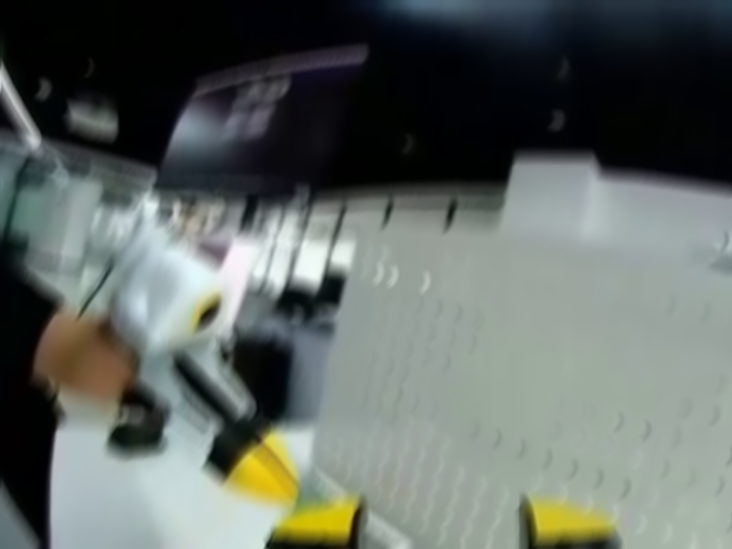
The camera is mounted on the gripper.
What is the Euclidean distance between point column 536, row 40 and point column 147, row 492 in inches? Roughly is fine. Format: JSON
{"answer_in": 104}
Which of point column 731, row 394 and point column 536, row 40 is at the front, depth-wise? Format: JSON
{"answer": "point column 731, row 394"}
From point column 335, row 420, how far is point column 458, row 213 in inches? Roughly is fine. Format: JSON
{"answer_in": 150}
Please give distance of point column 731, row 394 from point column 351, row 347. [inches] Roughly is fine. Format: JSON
{"answer_in": 16}
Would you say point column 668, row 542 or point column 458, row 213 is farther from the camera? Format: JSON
{"answer": "point column 458, row 213"}
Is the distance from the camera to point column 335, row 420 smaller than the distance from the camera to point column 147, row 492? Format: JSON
{"answer": false}
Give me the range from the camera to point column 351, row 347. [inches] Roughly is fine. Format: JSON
{"answer_in": 18}
